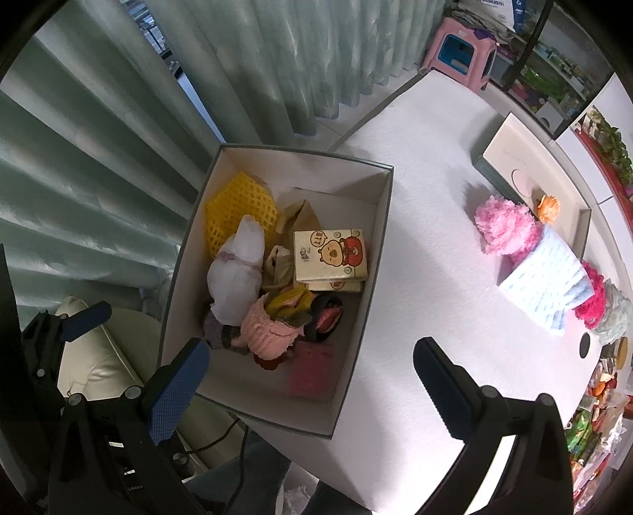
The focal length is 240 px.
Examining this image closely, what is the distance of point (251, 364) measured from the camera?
29.4 centimetres

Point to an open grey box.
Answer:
(367,285)

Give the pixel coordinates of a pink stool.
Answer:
(463,52)

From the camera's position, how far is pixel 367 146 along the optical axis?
0.332 m

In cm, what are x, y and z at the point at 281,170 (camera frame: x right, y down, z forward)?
(-3.5, -12.3, 28.2)

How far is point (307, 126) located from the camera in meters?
0.863

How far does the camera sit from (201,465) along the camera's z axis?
1.443 ft

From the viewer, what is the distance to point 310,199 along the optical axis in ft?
1.057

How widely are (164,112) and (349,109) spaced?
0.821 m

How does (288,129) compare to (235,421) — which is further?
(288,129)

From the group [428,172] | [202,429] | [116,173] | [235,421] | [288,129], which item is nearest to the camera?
[428,172]

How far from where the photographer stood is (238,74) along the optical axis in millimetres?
490

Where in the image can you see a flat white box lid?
(530, 170)

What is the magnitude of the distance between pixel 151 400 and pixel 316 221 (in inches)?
10.88

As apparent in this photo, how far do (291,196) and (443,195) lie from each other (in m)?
0.224

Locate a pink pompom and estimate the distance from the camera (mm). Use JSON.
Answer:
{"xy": [502, 226], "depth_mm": 232}

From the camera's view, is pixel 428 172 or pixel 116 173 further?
pixel 116 173

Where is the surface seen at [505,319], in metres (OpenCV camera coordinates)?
(0.290, 0.073, 0.268)

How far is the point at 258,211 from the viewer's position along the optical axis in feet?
0.958

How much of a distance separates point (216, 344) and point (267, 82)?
0.680 metres

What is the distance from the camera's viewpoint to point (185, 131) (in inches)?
20.99

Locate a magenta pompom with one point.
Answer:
(594, 297)

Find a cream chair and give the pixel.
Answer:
(99, 356)
